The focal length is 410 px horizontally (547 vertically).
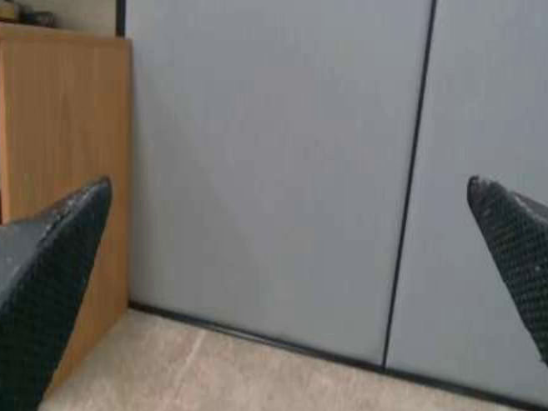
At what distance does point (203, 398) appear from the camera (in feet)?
2.329

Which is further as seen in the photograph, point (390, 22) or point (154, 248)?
point (154, 248)

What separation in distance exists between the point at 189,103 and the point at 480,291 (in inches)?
23.53

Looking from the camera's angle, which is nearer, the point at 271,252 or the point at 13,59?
the point at 13,59

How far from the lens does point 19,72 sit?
492mm

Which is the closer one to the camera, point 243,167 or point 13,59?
point 13,59

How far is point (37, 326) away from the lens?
84 mm

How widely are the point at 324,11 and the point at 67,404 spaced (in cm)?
65.0

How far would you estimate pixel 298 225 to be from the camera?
2.594ft

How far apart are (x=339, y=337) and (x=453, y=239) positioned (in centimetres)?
26.1

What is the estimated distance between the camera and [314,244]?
794mm

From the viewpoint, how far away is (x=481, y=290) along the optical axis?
0.753 meters

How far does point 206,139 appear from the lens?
2.565 ft

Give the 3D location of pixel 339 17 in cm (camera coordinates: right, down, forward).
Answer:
(11.0, -24.0, 68.3)

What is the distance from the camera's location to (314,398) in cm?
75.1

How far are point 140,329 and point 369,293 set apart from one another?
0.471 m

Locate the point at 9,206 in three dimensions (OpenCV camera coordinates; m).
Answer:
(-0.345, 0.001, 0.508)

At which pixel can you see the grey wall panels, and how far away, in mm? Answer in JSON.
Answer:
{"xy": [288, 89], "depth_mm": 729}
